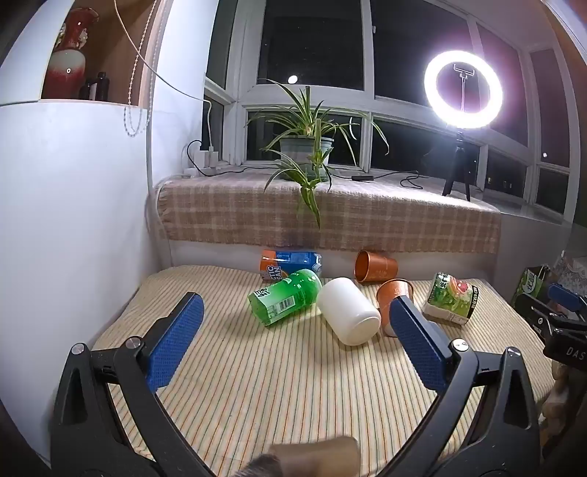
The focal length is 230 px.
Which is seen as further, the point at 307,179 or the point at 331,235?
the point at 331,235

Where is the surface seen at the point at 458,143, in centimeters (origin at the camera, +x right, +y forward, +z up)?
(48.5, 49.9, 26.8)

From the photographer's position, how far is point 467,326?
1.059 ft

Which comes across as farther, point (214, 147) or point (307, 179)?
point (214, 147)

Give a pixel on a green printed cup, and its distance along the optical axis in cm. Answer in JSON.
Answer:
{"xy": [451, 298], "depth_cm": 31.5}

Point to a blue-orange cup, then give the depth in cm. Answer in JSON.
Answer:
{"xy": [292, 263], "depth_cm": 45.0}

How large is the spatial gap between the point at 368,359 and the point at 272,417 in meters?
0.163

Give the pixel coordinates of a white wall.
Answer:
(73, 220)

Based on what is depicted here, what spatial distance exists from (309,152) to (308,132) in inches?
2.08

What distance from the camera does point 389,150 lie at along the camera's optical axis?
44.68 inches

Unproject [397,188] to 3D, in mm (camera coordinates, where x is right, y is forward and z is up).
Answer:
(295, 586, 131)

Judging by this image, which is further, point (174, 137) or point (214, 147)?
point (214, 147)

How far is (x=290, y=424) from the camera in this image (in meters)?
0.187

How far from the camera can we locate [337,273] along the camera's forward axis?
52.4 cm

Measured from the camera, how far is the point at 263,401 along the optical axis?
0.716ft

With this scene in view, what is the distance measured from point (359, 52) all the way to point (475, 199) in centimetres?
101.4

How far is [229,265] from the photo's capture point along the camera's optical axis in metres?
0.530

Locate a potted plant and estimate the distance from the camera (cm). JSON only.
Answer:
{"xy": [306, 146], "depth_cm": 54.5}

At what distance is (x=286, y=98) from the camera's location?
1.049 metres

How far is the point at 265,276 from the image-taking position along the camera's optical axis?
1.514ft

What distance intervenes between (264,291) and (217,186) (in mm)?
263

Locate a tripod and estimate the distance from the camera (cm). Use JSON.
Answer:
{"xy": [459, 153], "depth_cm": 50.3}

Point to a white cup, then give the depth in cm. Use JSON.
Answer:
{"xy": [349, 311], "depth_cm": 30.0}
